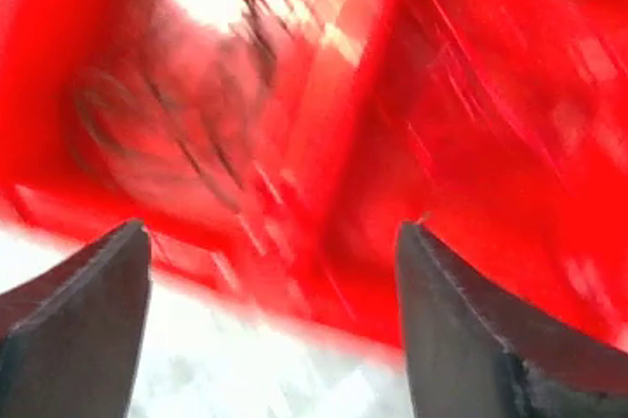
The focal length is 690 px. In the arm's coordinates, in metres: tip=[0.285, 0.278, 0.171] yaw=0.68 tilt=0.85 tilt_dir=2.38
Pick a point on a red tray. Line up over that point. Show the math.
Red tray: pixel (267, 25)
Where the gripper would land: (318, 198)
Offset right in the image: about -0.031 m
Offset up in the image: about 0.068 m
Image right, in the arm's axes = (cos(yaw), sin(yaw)) = (cos(0.68), sin(0.68)) = (0.778, 0.629)
Image up, in the arm's axes = (-sin(yaw), cos(yaw)) = (-0.629, 0.778)
Move = offset right * image right + offset up * image up = -0.031 * (0.778, 0.629) + 0.068 * (-0.629, 0.778) = (-0.067, 0.033) m
Target = tip + move = (0.285, 0.278) + (-0.067, 0.033) = (0.218, 0.311) m
Distance to move = sqrt((-0.067)^2 + 0.033^2) = 0.075 m
Lined up before the move (within 0.02 m)? 0.075 >= 0.02, so no
